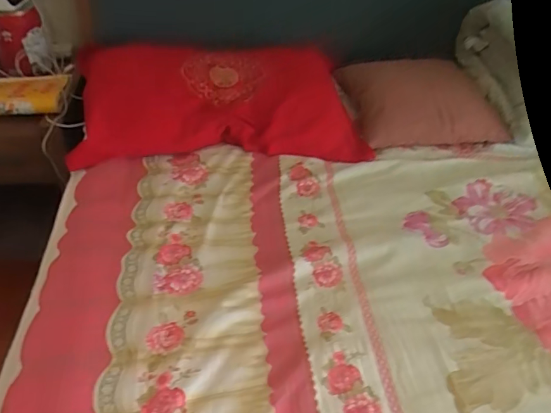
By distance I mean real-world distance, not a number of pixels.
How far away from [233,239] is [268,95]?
428 mm

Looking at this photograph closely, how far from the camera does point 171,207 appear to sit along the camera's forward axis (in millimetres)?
901

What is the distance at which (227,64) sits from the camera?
112.3 cm

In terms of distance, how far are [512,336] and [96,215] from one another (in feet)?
2.648

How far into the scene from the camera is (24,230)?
1187 millimetres

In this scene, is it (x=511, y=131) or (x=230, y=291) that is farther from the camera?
(x=511, y=131)

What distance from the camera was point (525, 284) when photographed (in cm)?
83.3

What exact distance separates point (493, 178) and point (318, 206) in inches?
18.08

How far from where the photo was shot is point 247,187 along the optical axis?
0.976 m

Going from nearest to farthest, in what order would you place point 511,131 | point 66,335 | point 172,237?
point 66,335, point 172,237, point 511,131

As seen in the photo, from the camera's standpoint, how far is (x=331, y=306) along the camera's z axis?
2.559 feet

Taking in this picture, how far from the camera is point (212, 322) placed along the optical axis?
2.356ft

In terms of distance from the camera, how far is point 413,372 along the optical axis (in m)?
0.694

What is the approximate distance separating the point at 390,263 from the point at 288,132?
422 mm

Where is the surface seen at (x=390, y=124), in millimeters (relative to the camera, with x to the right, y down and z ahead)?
(301, -214, 1142)

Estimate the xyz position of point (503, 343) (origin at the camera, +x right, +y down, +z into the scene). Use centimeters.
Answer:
(38.9, 23.3, 74.5)

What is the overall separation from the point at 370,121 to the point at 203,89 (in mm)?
443

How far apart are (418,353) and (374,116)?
0.650 metres

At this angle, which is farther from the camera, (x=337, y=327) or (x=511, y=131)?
(x=511, y=131)

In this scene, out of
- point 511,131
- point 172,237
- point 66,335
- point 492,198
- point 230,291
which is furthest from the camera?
point 511,131

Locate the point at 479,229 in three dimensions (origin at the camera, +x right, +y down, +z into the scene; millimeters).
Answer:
(438, 50, 939)

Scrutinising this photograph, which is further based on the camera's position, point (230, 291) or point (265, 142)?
point (265, 142)

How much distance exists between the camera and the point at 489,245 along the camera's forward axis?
90.7 centimetres
